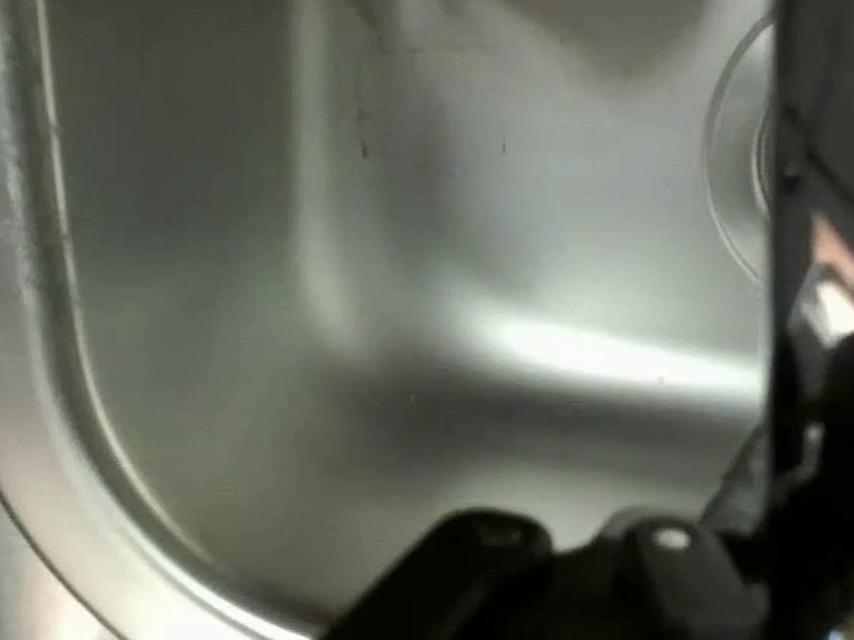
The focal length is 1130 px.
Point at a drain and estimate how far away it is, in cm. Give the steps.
Location: (740, 105)
Opposite edges: (737, 45), (737, 261)
Size in the image = 261 − 45 = 216 px
Physical size ≈ 7.3 cm
Depth = focal length × physical size ÷ size in the image = 1130 × 7.3 ÷ 216 = 38.2 cm
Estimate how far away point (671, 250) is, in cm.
39.9
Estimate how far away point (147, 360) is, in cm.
28.9
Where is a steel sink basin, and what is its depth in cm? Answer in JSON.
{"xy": [350, 298], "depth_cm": 37.5}
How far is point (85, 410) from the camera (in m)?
0.27
